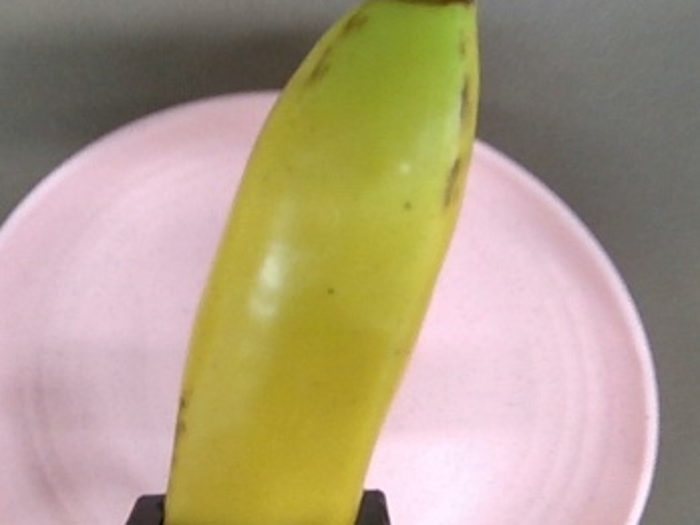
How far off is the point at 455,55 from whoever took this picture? 11.8 centimetres.
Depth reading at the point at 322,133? 11.4 centimetres.
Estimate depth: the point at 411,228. 11.6 centimetres.
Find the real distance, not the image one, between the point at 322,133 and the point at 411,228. 1.9 centimetres.
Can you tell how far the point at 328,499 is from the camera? 12.9 centimetres.
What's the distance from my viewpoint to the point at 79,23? 20.7 centimetres.
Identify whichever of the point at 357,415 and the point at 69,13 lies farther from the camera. The point at 69,13.
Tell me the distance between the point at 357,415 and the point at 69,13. 14.4 centimetres.
